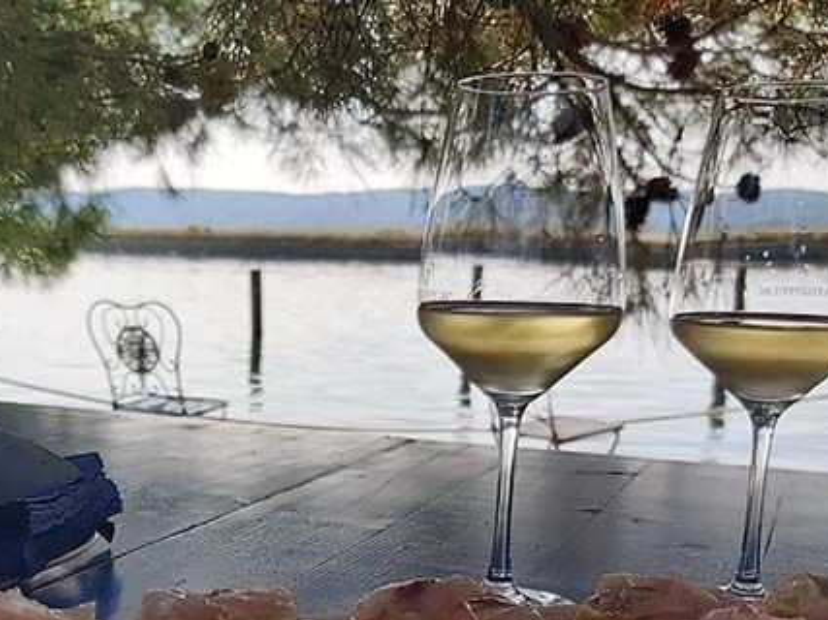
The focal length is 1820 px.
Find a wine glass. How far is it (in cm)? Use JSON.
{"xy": [522, 252], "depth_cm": 66.7}
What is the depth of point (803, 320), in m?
0.65
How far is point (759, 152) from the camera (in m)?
0.66
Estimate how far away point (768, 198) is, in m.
0.65
